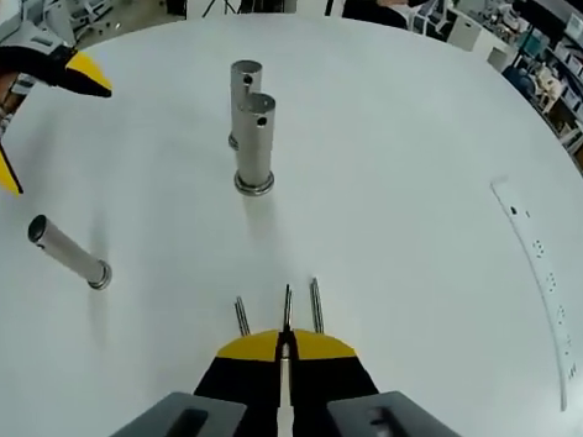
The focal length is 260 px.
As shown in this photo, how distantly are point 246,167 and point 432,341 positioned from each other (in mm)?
163

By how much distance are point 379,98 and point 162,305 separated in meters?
0.284

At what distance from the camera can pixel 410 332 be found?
13.9 centimetres

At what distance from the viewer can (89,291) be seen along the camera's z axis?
0.120m

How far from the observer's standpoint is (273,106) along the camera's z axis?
12.1 centimetres

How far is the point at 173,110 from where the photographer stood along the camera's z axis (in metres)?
0.205

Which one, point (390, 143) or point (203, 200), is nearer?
point (203, 200)

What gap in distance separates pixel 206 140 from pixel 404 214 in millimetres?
161

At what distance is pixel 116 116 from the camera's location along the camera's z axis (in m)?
0.195

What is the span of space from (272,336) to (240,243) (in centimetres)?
6.6

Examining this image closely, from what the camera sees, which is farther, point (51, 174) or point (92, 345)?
point (51, 174)

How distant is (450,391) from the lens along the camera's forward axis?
0.394ft

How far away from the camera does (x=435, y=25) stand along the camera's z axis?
2.195 metres

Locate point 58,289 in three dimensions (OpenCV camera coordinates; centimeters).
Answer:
(-14.9, 4.7, 11.4)

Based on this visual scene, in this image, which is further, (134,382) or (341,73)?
(341,73)

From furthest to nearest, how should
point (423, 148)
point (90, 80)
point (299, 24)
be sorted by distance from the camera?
point (299, 24) > point (423, 148) > point (90, 80)

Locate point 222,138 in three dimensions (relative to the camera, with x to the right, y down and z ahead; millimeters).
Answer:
(-53, -62, 193)

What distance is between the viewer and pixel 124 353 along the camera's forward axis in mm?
108

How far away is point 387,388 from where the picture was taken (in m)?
0.121

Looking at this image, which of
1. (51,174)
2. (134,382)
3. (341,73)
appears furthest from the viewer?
(341,73)

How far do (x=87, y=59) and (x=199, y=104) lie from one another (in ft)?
0.372

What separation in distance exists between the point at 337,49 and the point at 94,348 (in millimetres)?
422

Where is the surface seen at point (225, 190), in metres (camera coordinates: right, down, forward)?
(-0.044, -0.019, 0.170)
